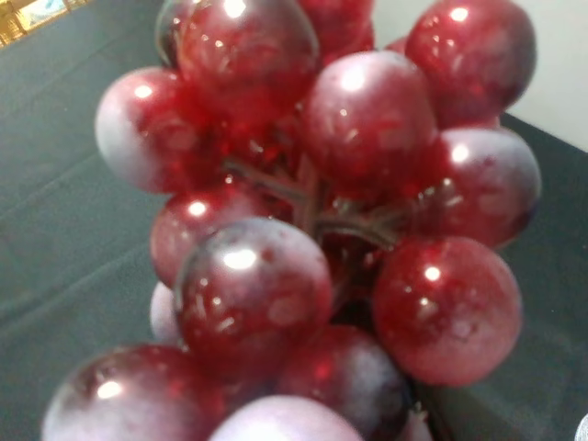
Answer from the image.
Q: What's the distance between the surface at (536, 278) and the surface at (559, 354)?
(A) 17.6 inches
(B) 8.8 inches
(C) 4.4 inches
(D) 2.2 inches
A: D
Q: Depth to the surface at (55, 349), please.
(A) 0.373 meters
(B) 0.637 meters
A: A
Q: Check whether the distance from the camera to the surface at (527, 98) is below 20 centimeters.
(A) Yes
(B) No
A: B
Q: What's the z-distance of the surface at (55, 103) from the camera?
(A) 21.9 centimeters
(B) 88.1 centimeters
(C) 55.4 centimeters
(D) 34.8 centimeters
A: C
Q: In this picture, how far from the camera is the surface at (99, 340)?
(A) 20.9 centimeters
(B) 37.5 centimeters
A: B
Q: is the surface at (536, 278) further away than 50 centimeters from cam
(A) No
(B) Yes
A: A
